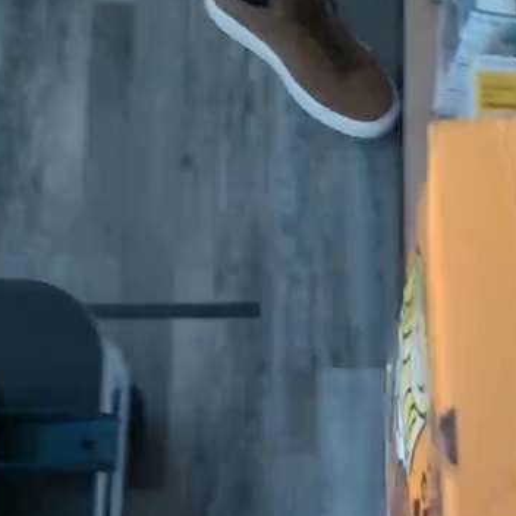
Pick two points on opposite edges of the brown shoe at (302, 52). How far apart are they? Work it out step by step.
Physical size ≈ 10.0 cm
Edges: (279, 76), (336, 17)
Size in the image = √((336 − 279)² + (76 − 17)²) = 82 px
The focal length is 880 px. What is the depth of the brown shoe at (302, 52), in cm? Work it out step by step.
Depth = focal length × physical size ÷ size in the image = 880 × 10.0 ÷ 82 = 107.3 cm
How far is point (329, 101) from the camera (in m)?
1.09
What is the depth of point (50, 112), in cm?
112.9
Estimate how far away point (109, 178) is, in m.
1.11
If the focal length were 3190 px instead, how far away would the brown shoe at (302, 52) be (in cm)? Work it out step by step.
Depth = focal length × physical size ÷ size in the image = 3190 × 10.0 ÷ 82 = 389.0 cm
